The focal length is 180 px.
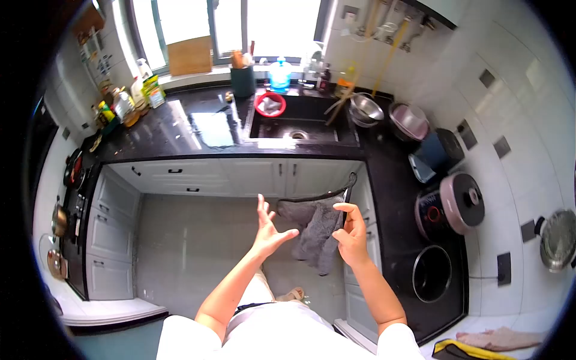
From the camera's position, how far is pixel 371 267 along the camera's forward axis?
0.32 m

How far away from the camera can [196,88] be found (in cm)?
98.2

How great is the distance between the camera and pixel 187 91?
3.220ft

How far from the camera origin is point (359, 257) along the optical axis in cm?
32.2

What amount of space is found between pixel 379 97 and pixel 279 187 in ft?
3.39

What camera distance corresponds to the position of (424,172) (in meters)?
0.85

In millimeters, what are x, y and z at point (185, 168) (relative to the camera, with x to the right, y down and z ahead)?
(-796, -97, 992)

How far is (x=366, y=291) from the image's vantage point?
13.36 inches

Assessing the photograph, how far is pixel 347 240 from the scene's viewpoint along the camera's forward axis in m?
0.32

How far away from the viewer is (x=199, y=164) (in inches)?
38.59

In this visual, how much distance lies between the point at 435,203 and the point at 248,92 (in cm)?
116.1

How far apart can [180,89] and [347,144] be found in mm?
1193

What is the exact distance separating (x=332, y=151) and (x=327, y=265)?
2.019ft

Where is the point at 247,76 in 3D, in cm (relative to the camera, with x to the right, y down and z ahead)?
(-36.8, -63.9, 92.1)

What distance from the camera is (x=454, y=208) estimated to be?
21.23 inches

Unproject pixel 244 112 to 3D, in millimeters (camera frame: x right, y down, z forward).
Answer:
(-424, -467, 1092)
